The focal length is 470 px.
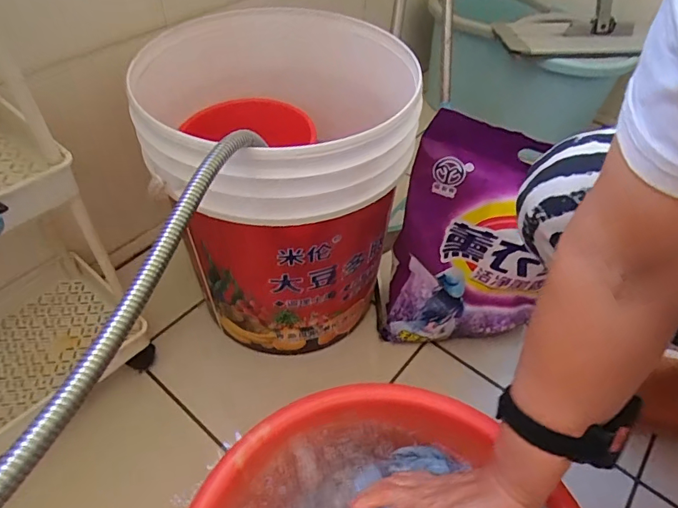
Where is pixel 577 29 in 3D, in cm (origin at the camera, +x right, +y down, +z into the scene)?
(44.3, -42.0, 88.3)

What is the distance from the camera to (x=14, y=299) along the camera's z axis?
0.64m

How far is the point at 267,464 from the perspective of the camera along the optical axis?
0.48m

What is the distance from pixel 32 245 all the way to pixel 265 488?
44.4 centimetres

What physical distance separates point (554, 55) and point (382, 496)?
2.578 feet

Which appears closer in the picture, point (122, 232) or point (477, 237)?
point (477, 237)

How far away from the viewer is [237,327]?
25.02 inches

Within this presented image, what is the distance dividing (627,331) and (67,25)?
636 millimetres

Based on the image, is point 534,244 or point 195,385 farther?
point 195,385

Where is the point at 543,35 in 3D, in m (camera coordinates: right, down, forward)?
(0.377, -0.405, 0.877)

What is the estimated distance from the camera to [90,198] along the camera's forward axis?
0.68 metres

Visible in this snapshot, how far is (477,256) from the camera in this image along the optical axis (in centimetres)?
62.0

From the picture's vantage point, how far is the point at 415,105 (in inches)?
18.47

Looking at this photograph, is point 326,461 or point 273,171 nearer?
point 273,171

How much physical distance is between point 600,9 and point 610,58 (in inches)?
3.91

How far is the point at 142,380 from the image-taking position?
2.143ft

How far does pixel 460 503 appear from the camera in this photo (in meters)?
0.39

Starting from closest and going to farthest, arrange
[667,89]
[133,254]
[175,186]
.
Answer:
1. [667,89]
2. [175,186]
3. [133,254]

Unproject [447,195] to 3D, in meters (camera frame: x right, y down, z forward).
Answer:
(0.133, -0.073, 0.585)

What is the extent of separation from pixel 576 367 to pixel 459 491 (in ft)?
0.52

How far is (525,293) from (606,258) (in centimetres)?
34.4

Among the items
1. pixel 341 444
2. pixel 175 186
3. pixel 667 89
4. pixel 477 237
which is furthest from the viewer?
pixel 477 237

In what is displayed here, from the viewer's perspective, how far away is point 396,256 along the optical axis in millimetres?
686
